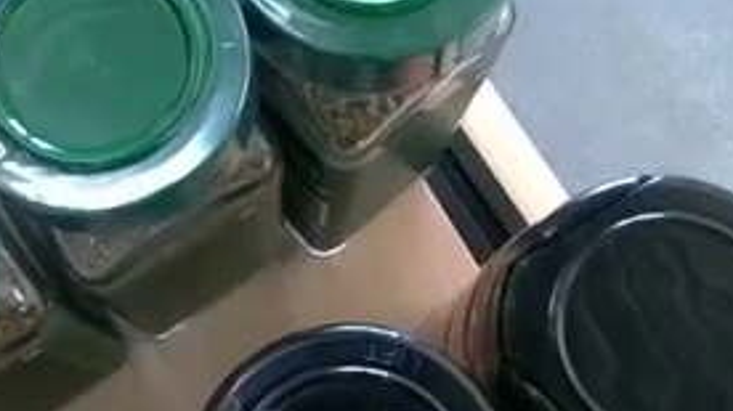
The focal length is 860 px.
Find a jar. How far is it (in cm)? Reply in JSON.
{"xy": [94, 51], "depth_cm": 12.0}
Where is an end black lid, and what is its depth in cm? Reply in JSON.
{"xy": [667, 316], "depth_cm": 11.4}
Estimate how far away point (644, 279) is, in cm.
11.5
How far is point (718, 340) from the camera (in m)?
0.113
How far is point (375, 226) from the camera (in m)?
0.225
